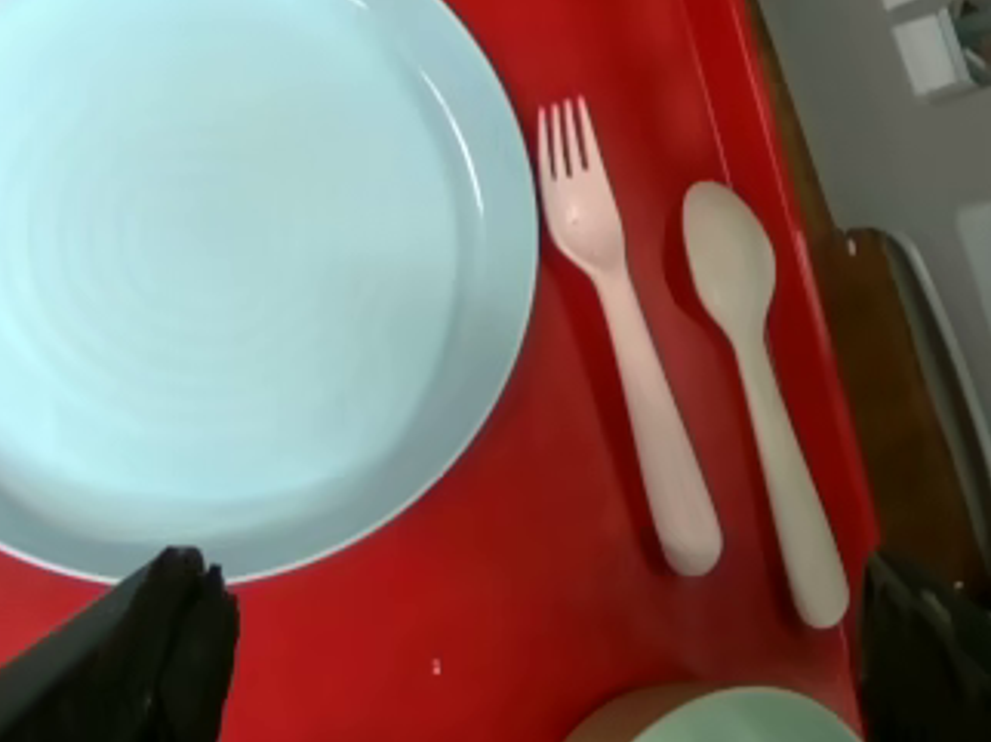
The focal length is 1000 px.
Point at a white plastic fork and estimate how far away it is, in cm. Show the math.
Position in the image: (580, 207)
Opposite edges: (549, 110), (695, 574)
Apparent size = √((695 - 549)² + (574 - 110)²) = 486 px
Actual size ≈ 15.6 cm
Distance = focal length · actual size / apparent size = 1000 · 15.6 / 486 = 32.1 cm
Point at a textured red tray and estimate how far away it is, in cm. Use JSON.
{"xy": [435, 648], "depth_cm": 29.2}
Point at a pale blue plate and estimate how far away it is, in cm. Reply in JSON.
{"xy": [161, 192], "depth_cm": 27.3}
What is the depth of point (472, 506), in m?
0.30
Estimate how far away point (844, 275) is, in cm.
37.0
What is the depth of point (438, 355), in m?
0.29
